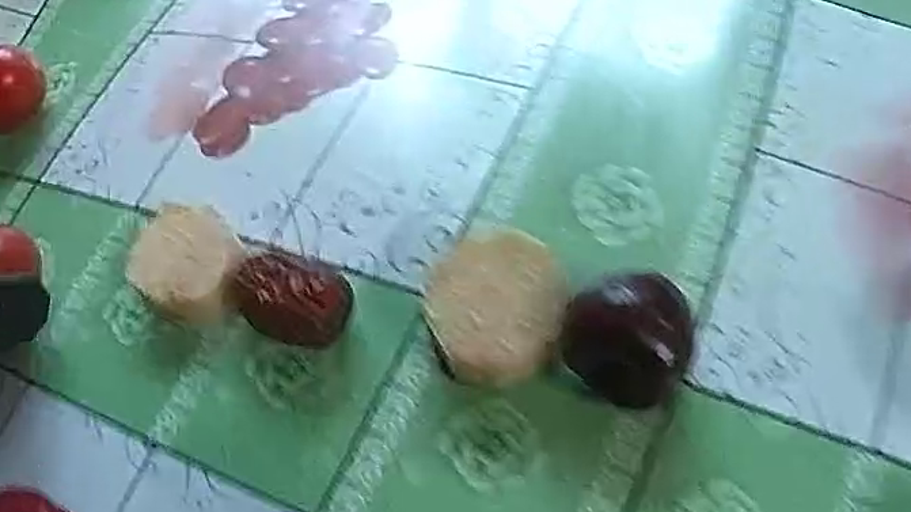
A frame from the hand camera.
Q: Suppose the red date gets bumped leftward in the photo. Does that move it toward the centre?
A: No.
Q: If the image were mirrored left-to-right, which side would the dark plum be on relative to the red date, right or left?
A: Left.
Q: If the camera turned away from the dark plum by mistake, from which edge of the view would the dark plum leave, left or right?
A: Right.
